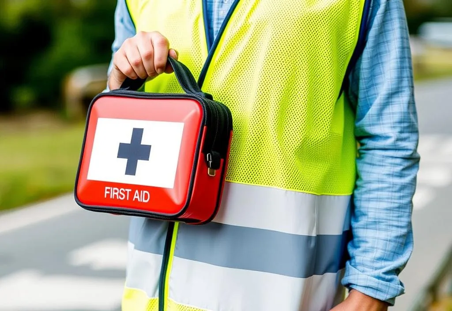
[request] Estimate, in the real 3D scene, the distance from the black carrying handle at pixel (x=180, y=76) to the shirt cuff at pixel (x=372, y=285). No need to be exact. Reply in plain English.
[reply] roughly 0.4 m
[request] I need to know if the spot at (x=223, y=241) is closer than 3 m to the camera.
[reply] yep
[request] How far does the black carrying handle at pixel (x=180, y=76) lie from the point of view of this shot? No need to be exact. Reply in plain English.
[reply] Estimated at 1.4 m.
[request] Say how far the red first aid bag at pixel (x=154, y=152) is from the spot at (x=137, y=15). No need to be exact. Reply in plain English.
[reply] It comes to 0.3 m.
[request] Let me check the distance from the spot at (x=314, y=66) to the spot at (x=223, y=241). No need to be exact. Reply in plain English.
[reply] My estimate is 0.3 m.
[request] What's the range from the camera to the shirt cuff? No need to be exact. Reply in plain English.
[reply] Depth: 1.4 m.
